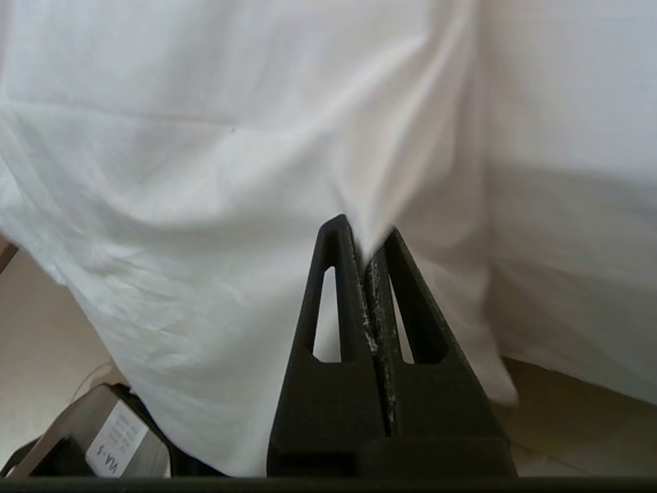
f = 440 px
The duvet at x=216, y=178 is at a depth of 0.175 m.
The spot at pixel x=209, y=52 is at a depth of 0.169 m.
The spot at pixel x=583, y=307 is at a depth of 0.232 m.
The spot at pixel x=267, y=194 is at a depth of 0.161 m.
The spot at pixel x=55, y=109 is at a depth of 0.215 m.
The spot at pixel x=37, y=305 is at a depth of 1.597 m.
